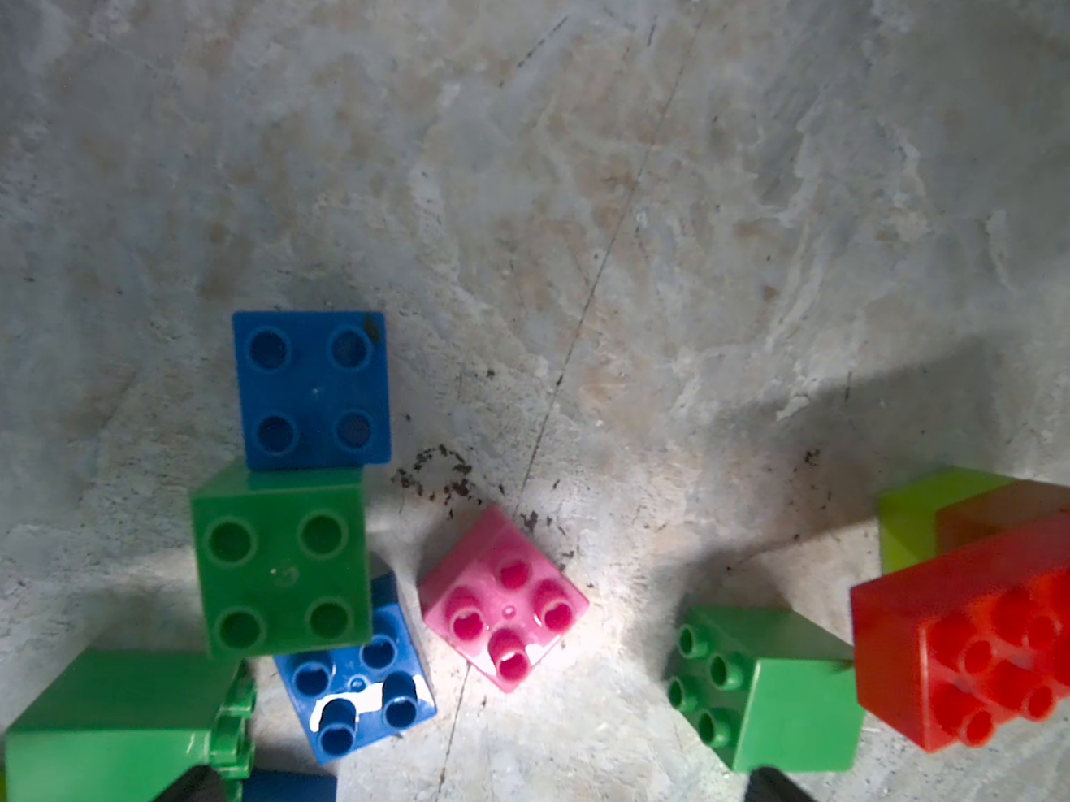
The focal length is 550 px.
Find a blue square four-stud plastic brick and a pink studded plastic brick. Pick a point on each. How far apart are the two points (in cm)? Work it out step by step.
Blue square four-stud plastic brick: pixel (311, 357), depth: about 12.1 cm
Pink studded plastic brick: pixel (501, 604), depth: about 14.1 cm
Gap in the image plane: about 7.0 cm
Depth gap = 14.1 - 12.1 = 2.0 cm
Distance = sqrt(gap in the image plane^2 + depth gap^2) = sqrt(7.0^2 + 2.0^2) = 7.3 cm
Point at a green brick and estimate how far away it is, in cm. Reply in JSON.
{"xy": [761, 689], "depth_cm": 14.7}
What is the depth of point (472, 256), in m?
0.143
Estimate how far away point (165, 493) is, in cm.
13.8
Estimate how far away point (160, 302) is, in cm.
13.0
